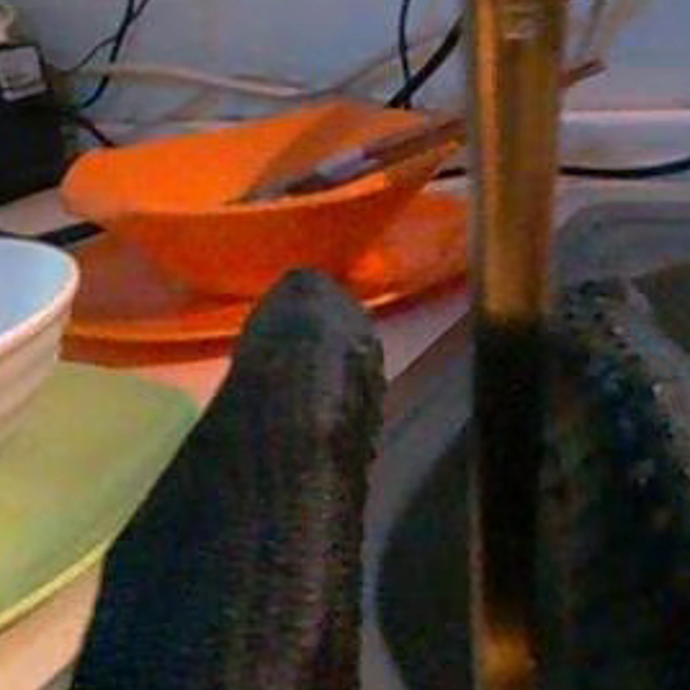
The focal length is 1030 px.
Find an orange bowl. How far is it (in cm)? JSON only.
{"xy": [271, 238], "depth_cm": 42.8}
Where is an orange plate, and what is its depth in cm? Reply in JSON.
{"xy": [122, 302], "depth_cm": 47.7}
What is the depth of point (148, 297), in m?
0.480
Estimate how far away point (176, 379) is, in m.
0.401
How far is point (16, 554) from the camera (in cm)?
28.1
